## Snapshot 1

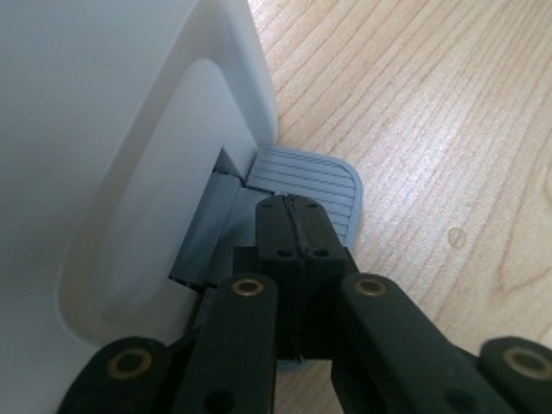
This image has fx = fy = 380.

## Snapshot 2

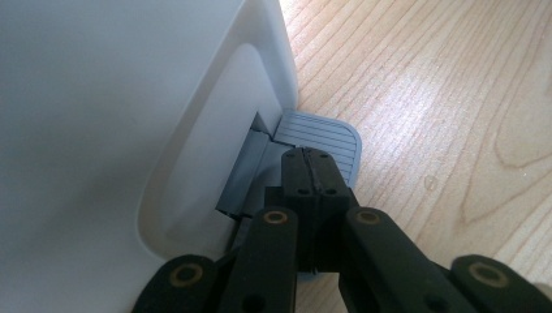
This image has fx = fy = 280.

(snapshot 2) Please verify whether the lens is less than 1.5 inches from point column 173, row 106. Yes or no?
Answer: no
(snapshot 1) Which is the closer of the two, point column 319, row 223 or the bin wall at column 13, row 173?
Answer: the bin wall at column 13, row 173
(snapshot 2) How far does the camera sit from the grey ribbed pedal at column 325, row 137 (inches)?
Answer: about 4.5 inches
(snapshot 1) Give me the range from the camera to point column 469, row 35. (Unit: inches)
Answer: about 5.6 inches
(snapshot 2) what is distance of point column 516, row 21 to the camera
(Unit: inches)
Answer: about 5.2 inches
